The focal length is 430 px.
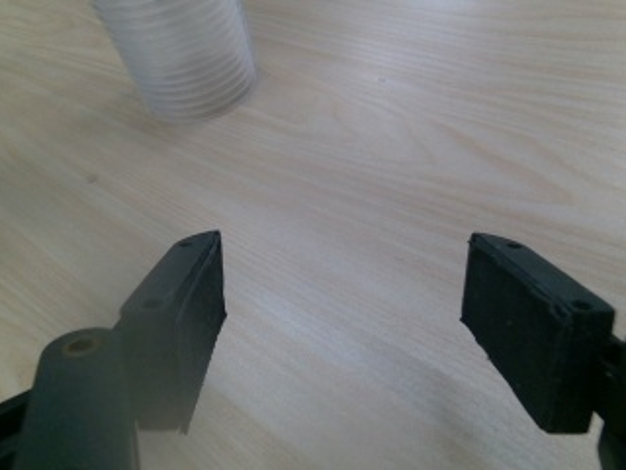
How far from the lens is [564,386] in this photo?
70 millimetres

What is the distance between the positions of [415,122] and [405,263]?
0.08m

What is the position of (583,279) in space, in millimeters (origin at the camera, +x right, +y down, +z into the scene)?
(93, 15, 146)

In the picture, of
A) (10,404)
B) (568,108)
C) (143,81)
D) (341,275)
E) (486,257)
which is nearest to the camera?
(10,404)

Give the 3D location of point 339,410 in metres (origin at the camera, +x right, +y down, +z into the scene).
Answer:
(0.008, 0.055, 0.134)

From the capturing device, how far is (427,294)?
152 millimetres

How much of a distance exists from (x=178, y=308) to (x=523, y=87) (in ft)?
0.67

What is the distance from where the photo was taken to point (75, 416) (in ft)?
0.17

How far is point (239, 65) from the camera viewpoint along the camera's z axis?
0.23 metres

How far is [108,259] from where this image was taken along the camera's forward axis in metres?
0.19

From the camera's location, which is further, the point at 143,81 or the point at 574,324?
the point at 143,81

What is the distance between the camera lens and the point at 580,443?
0.12 metres

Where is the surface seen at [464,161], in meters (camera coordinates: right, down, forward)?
(0.066, -0.032, 0.186)

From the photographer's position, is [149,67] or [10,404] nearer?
[10,404]

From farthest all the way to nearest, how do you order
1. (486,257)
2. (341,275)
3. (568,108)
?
(568,108) > (341,275) > (486,257)

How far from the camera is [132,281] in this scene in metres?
0.18

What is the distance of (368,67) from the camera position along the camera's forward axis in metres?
0.24

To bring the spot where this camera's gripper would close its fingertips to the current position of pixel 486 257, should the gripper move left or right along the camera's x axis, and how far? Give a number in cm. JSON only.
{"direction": "right", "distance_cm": 3.0}

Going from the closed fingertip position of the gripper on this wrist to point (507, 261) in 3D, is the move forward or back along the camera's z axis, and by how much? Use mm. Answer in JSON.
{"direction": "back", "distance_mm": 28}

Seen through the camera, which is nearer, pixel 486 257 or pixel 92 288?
pixel 486 257

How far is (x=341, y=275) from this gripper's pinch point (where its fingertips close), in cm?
5.1

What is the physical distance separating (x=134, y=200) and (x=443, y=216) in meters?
0.14

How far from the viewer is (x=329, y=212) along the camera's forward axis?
7.13 inches

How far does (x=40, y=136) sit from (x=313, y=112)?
16.7cm

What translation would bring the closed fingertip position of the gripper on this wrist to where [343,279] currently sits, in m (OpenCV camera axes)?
(0.004, 0.010, 0.049)

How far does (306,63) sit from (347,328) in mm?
167

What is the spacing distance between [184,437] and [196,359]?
71mm
